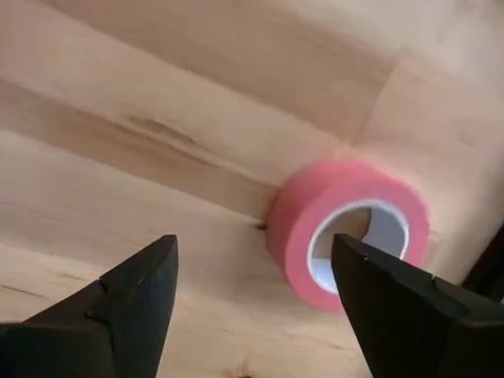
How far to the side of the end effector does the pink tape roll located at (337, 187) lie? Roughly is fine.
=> 0.03m to the right.
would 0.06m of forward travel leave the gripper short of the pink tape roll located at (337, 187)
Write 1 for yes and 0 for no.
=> 0
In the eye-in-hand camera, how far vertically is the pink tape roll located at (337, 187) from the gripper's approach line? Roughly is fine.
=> 0.01m up.
